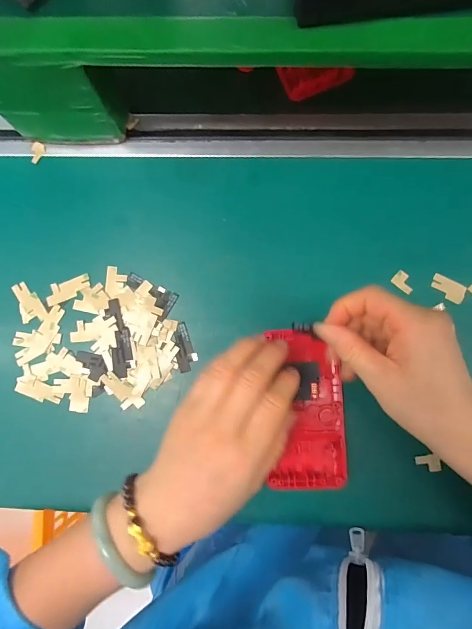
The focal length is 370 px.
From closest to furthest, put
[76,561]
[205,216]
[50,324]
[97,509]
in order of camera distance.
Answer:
[97,509]
[76,561]
[50,324]
[205,216]

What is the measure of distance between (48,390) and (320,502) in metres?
0.248

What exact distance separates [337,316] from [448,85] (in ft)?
1.049

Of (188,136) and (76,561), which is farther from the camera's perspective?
(188,136)

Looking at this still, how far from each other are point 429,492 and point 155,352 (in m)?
0.242

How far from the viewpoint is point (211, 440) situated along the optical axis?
0.221 metres

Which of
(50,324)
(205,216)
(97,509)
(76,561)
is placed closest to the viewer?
(97,509)

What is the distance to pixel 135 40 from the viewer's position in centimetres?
23.5

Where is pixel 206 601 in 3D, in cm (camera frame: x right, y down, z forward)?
(-2.1, 20.2, 26.2)

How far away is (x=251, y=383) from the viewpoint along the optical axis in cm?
23.2

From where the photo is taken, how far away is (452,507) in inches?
10.98

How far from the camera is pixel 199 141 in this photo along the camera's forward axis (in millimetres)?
330

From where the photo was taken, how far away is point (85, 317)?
12.48 inches

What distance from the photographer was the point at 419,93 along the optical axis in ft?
1.342

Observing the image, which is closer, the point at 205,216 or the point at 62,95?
the point at 62,95

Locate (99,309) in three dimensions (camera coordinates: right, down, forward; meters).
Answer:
(-0.116, -0.004, 0.317)

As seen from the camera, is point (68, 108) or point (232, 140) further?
point (232, 140)

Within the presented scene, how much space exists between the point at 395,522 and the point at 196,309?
1.414ft

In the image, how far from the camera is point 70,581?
10.55 inches

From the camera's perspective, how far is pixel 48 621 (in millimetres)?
253

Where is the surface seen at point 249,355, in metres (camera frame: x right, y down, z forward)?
(0.009, 0.027, 0.245)

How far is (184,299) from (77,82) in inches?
15.79

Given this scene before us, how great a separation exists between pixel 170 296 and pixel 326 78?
8.99 inches
